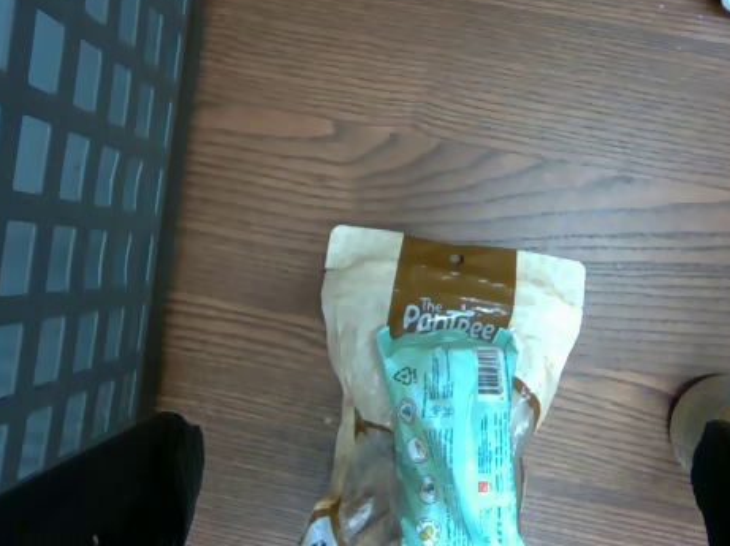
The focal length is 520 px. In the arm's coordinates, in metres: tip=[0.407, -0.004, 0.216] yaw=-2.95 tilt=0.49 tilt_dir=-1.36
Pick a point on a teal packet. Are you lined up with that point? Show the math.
Teal packet: pixel (448, 371)
Where the gripper would land: (441, 337)
Gap right in the picture: about 0.004 m
Gap up in the picture: about -0.016 m
Picture right, in the arm's axes = (cos(yaw), sin(yaw)) = (cos(-2.95), sin(-2.95)) = (-0.982, -0.190)
Picture up, in the arm's axes = (-sin(yaw), cos(yaw)) = (0.190, -0.982)
Move = gap right * picture right + gap up * picture up = 0.004 * (-0.982, -0.190) + (-0.016) * (0.190, -0.982) = (-0.007, 0.015) m
New position = tip + move = (0.407, -0.004) + (-0.007, 0.015) = (0.400, 0.011) m
Distance to move = sqrt((-0.007)^2 + 0.015^2) = 0.017 m
Lined up (within 0.02 m)? 0.017 < 0.02, so yes
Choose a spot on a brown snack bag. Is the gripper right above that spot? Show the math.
Brown snack bag: pixel (410, 284)
Where the gripper would land: (441, 337)
Gap right in the picture: about -0.018 m
Gap up in the picture: about 0.028 m
Picture right, in the arm's axes = (cos(yaw), sin(yaw)) = (cos(-2.95), sin(-2.95)) = (-0.982, -0.190)
Picture up, in the arm's axes = (-sin(yaw), cos(yaw)) = (0.190, -0.982)
Move = gap right * picture right + gap up * picture up = -0.018 * (-0.982, -0.190) + 0.028 * (0.190, -0.982) = (0.023, -0.024) m
New position = tip + move = (0.407, -0.004) + (0.023, -0.024) = (0.430, -0.028) m
Distance to move = sqrt(0.023^2 + (-0.024)^2) = 0.033 m
Lined up (within 0.02 m)? 0.033 >= 0.02, so no
